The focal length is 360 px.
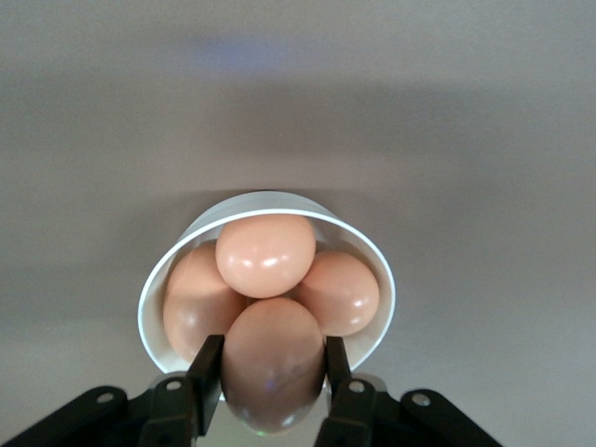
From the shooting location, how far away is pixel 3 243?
0.174m

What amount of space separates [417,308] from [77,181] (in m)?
0.214

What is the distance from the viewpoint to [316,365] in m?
0.138

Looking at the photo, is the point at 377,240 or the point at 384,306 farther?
the point at 377,240

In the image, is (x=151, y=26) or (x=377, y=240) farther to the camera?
(x=377, y=240)

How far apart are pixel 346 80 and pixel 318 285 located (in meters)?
0.095

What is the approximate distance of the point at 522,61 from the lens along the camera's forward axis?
0.174m

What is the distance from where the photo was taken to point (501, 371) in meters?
0.297

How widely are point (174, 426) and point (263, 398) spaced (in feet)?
0.139

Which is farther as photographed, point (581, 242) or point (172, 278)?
point (581, 242)

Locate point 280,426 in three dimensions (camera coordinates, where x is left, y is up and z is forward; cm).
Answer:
(0.7, -7.3, 13.0)

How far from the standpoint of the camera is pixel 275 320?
14.2cm

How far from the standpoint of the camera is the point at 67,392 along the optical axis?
22.9 cm

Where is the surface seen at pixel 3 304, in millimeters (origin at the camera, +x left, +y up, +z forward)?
(159, -43, 191)

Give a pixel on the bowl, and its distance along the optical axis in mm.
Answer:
(269, 196), 168 mm

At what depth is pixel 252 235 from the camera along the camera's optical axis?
0.144 m

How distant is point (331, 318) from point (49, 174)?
14.4 centimetres

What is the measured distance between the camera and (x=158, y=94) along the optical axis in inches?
6.06

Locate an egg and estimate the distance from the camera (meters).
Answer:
(273, 365), 0.130 meters
